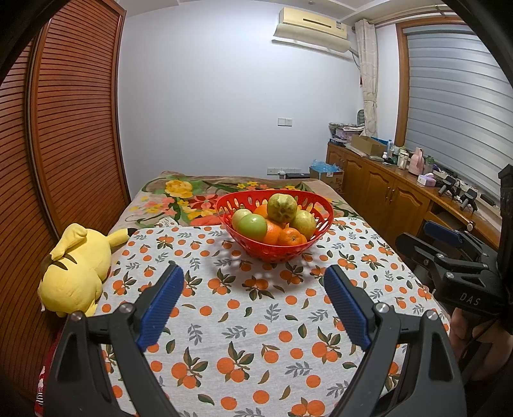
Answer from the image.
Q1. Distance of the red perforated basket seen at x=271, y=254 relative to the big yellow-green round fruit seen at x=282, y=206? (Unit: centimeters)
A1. 9.3

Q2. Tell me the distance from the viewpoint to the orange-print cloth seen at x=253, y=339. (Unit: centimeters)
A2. 25.2

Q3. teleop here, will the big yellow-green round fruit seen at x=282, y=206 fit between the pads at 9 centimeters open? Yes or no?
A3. Yes

